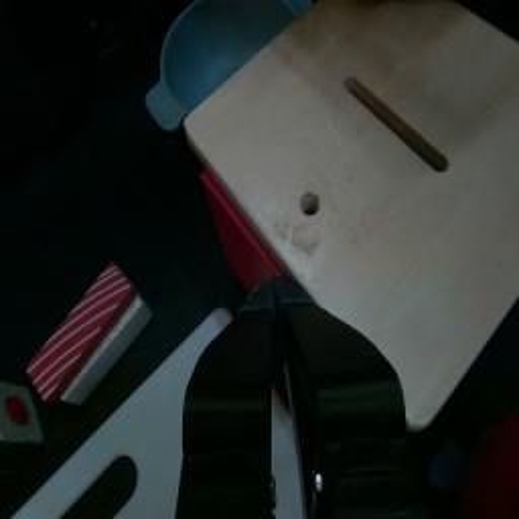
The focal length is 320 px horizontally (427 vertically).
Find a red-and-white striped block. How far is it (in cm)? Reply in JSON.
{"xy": [90, 323], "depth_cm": 21.5}
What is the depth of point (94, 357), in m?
0.22
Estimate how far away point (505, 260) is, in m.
0.12
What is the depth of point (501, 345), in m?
0.21
